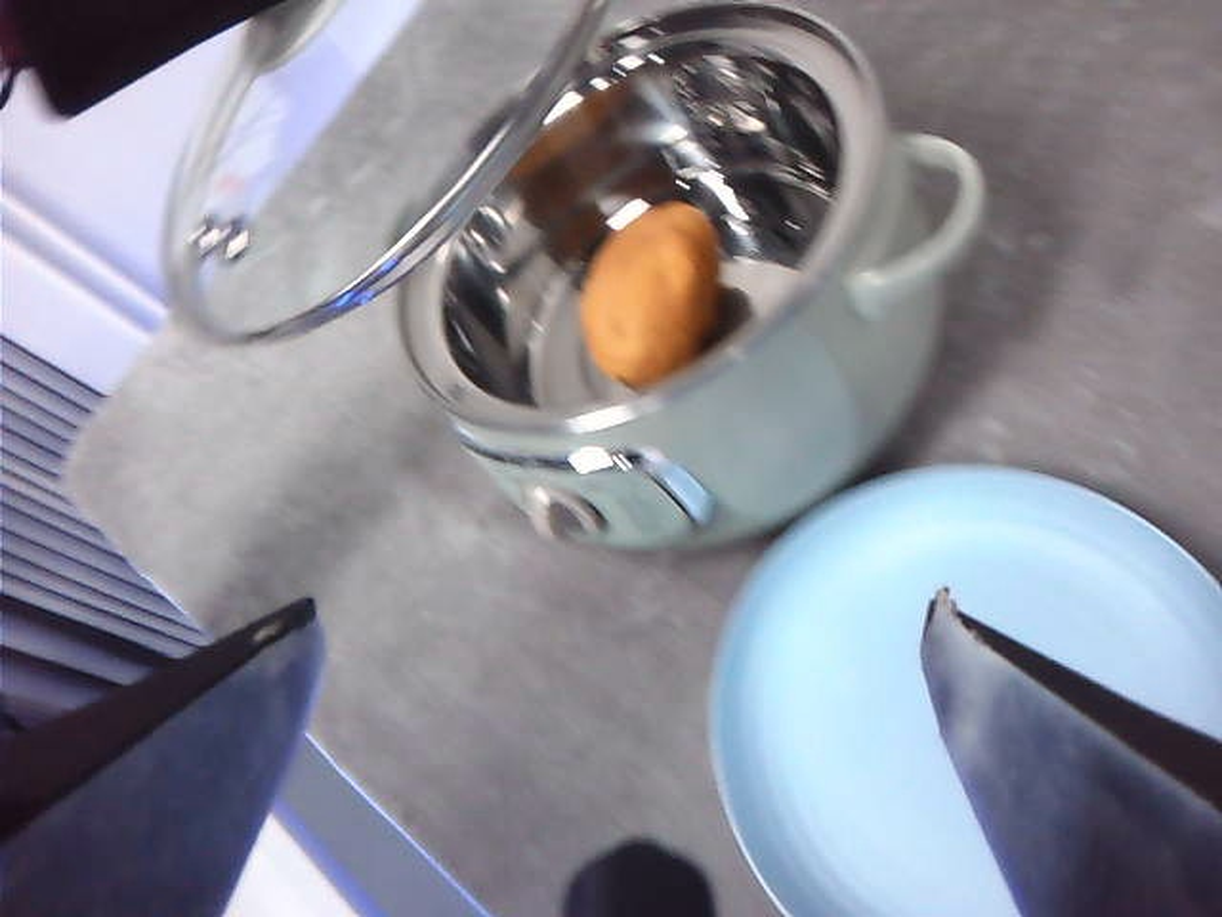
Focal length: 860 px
Operator: Would a ruler show the orange-brown potato as wider than 0.16 metres? (Y/N)
Robot: N
Operator: Which object, the steamer or the orange-brown potato, has more distance to the camera?
Robot: the orange-brown potato
Operator: Tell me how far into the scene the plate sits, measured from the camera.
Robot: ~0.360 metres
